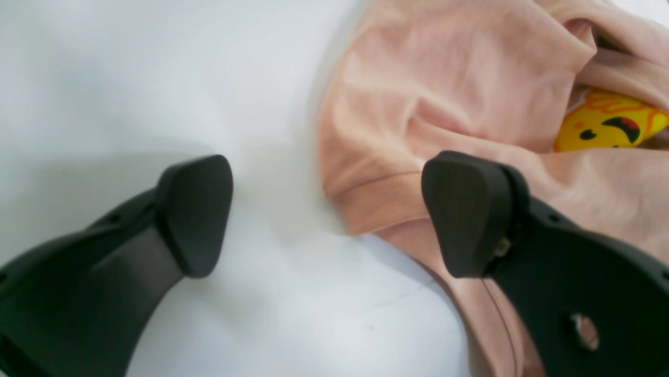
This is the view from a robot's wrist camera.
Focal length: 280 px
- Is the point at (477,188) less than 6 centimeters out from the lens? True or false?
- false
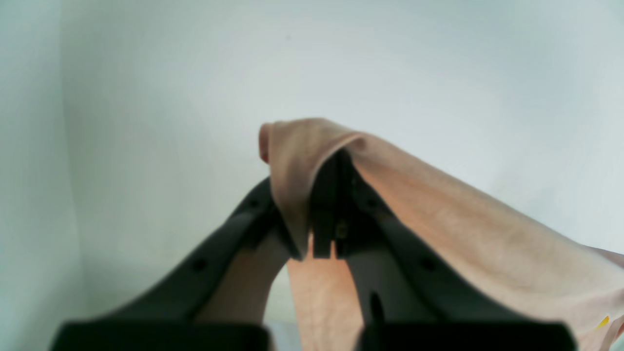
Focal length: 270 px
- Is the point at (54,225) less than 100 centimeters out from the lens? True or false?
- true
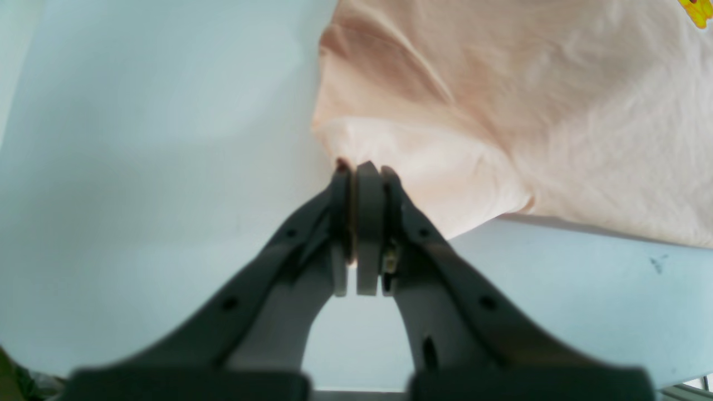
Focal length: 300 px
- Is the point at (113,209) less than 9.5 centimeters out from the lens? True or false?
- false
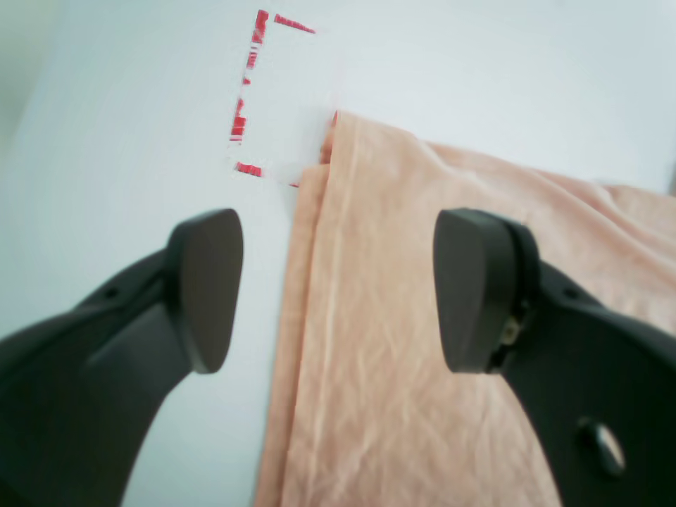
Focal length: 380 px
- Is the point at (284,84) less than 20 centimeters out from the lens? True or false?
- false
